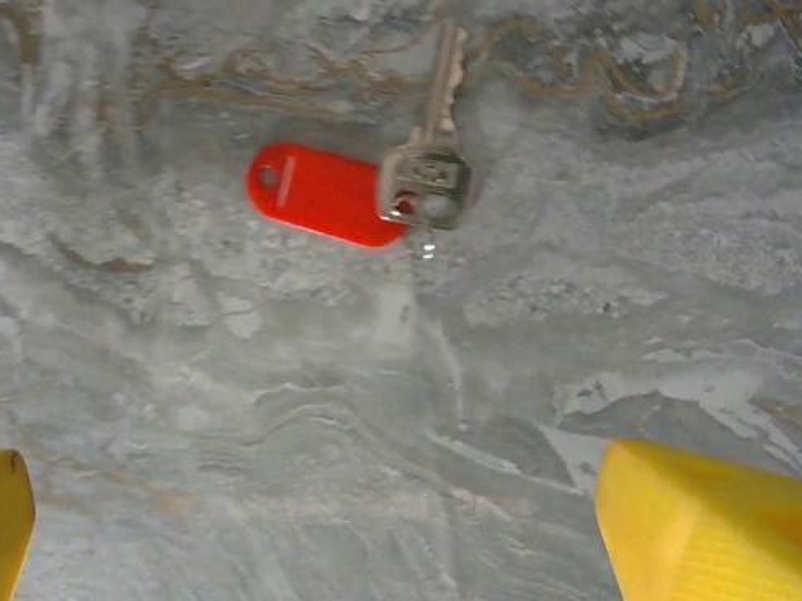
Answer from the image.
Q1. Give the straight-line distance between the red key and the tool tip. Round it.
A1. ~10 cm.

